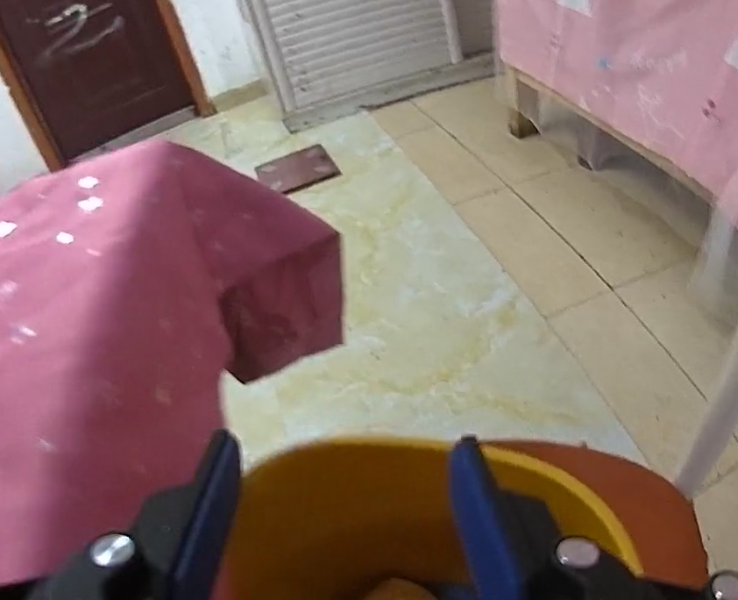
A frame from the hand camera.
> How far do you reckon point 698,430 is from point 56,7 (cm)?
276.3
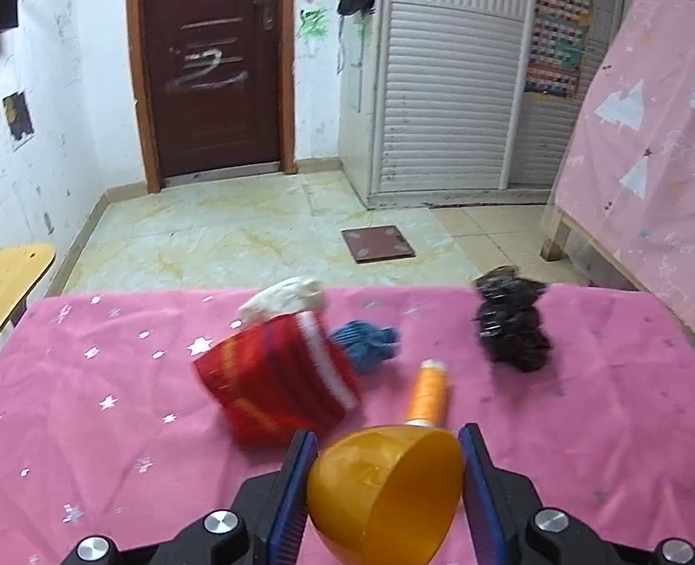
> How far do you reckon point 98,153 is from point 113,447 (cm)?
253.1
